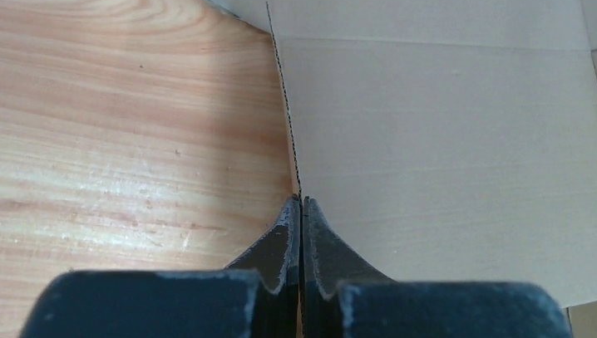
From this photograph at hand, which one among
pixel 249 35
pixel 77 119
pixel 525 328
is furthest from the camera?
pixel 249 35

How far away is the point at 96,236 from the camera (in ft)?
0.663

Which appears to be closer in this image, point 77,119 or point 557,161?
point 77,119

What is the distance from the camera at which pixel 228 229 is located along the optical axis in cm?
22.2

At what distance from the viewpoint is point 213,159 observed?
0.714ft

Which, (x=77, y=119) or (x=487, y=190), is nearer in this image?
(x=77, y=119)

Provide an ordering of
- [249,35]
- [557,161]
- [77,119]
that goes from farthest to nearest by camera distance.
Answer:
[557,161]
[249,35]
[77,119]

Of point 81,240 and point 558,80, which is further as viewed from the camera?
point 558,80

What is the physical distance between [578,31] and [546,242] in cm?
17.1

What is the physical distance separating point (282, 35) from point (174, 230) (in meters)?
0.133

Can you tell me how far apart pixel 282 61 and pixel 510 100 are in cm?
16.5

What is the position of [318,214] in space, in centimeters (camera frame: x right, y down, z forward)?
(0.7, 1.5, 12.0)

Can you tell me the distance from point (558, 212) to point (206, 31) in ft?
0.870

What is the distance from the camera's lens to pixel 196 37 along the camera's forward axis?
0.211m

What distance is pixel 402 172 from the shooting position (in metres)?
0.219

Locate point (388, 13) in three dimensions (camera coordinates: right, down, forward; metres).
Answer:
(0.059, -0.102, 0.233)

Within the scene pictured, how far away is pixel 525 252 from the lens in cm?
23.6

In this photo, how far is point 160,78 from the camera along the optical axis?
0.678ft

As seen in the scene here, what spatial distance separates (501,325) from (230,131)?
201 millimetres

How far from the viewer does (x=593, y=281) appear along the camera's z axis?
25.1 centimetres

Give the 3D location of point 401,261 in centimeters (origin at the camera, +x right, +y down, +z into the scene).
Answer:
(6.0, 5.4, 21.0)

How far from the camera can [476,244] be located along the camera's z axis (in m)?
0.226

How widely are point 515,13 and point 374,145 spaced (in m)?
0.162
